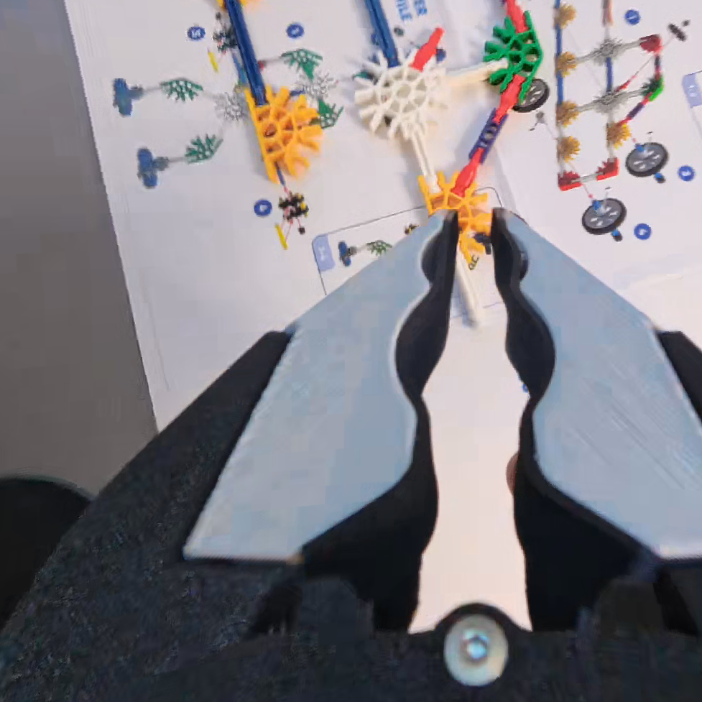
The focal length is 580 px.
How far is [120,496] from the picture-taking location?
0.262 feet

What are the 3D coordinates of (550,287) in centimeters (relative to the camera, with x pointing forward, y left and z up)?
(10.0, -3.7, 1.2)

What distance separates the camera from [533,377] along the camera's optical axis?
4.21 inches

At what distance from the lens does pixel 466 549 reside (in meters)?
0.209

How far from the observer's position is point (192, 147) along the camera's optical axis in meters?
0.233

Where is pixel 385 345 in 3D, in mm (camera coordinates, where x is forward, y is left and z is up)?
(94, -7, 2)

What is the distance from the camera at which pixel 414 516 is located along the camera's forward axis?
0.242ft

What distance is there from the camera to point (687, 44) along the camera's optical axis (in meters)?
0.201

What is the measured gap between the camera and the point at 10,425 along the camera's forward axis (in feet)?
0.779

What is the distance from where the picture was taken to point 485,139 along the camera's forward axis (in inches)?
8.30

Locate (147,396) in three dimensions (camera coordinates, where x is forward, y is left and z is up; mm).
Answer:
(231, 67, -13)

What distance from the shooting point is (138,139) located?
0.777 feet
